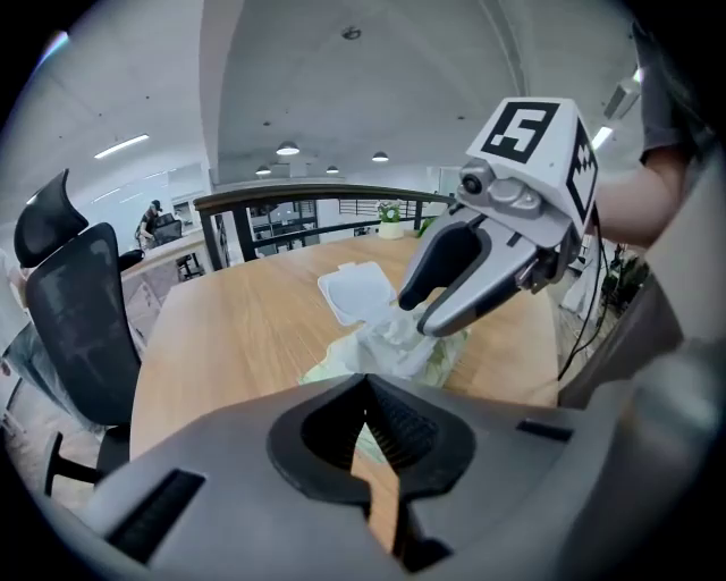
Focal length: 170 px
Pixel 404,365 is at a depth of 13.0 centimeters.
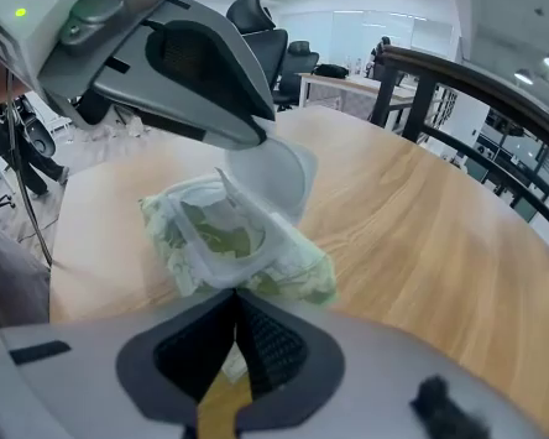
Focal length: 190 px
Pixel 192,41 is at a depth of 7.9 centimeters.
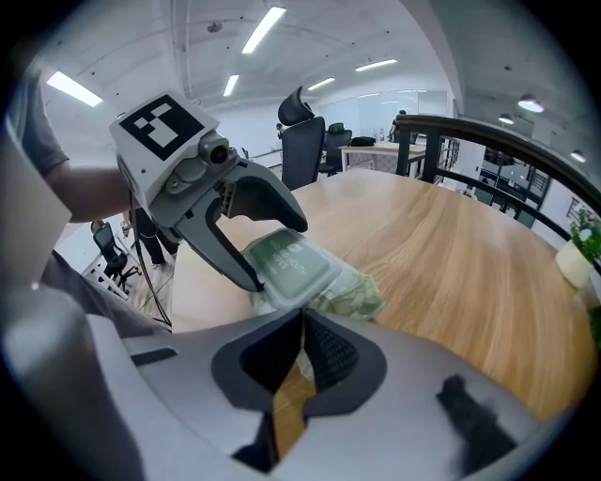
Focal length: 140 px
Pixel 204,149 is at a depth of 8.8 centimeters.
